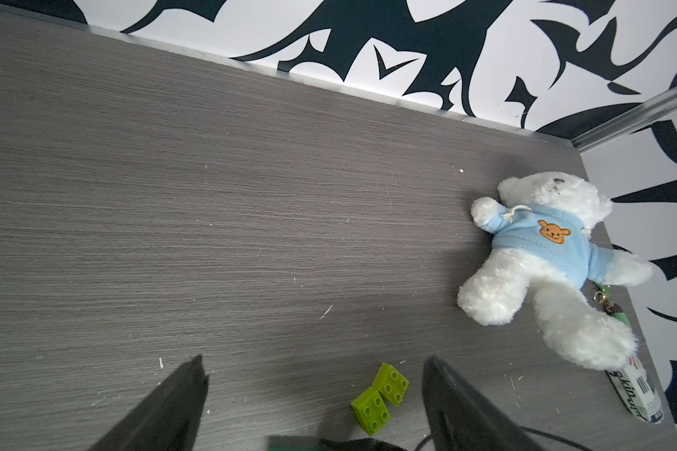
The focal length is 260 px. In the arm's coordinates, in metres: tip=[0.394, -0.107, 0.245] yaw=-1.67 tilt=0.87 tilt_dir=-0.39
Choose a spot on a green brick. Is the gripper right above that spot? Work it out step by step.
Green brick: pixel (369, 407)
Spot straight below the gripper: (245, 347)
Offset right in the image ≈ 0.140 m
Offset up in the image ≈ -0.060 m
Image right, in the arm's axes = (cos(yaw), sin(yaw)) = (cos(-1.67), sin(-1.67)) = (-0.099, -0.995)
Image up, in the arm's axes = (-sin(yaw), cos(yaw)) = (0.995, -0.099)
Move = offset right · image right + offset up · image up = 0.140 · (-0.099, -0.995) + (-0.060) · (0.995, -0.099) = (-0.074, -0.133) m
Goal = tip + move = (0.394, -0.107) + (-0.074, -0.133) = (0.320, -0.240) m
Length of the move = √((-0.074)² + (-0.133)²) = 0.152 m
Lined up (within 0.02 m)? 0.152 ≥ 0.02, so no
